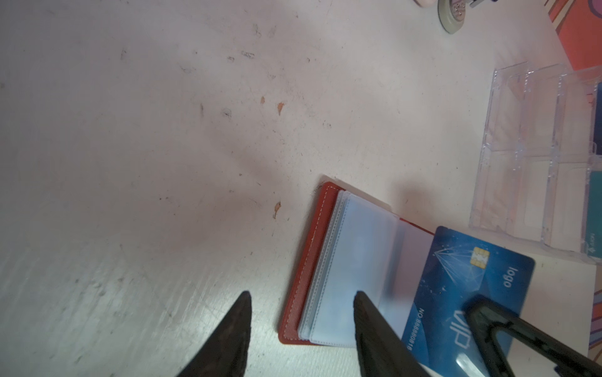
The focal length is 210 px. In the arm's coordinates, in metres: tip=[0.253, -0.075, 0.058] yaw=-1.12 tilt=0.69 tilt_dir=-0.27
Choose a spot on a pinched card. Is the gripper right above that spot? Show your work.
Pinched card: at (456, 286)
Going straight down, the gripper lands at: (266, 270)
Gap right in the image ≈ 0.115 m
Gap up in the image ≈ -0.013 m
Image right, in the arm's axes = (cos(yaw), sin(yaw)) = (cos(-1.12), sin(-1.12)) = (0.436, -0.900)
Image up, in the arm's axes = (-sin(yaw), cos(yaw)) = (0.900, 0.436)
Move = gap right × image right + gap up × image up = 0.115 × (0.436, -0.900) + (-0.013) × (0.900, 0.436) = (0.038, -0.109) m
Goal = tip + move = (0.253, -0.075) + (0.038, -0.109) = (0.291, -0.184) m
Length of the move = √(0.038² + (-0.109)²) = 0.115 m
Lined up (within 0.02 m)? 0.115 ≥ 0.02, so no
